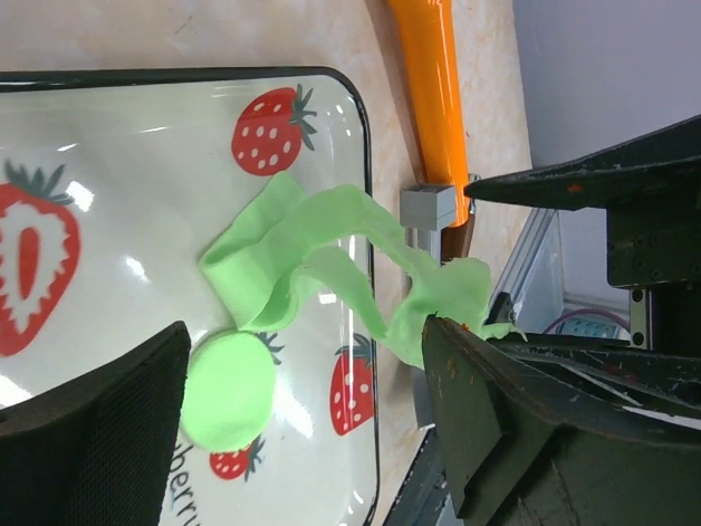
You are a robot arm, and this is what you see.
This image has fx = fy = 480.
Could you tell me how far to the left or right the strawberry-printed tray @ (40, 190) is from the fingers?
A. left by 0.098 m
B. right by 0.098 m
A
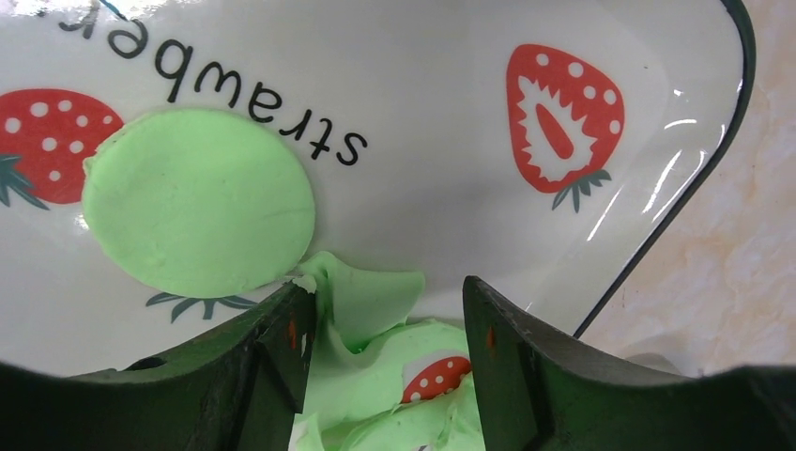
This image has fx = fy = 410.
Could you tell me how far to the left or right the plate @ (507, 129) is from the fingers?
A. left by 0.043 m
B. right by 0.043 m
B
